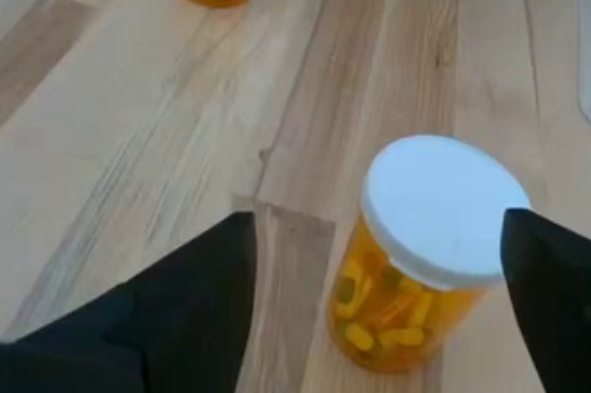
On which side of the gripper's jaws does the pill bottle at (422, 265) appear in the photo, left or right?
right
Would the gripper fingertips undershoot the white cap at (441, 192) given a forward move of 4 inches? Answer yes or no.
no
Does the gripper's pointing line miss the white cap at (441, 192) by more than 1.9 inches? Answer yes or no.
no
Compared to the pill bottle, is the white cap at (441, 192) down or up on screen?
up
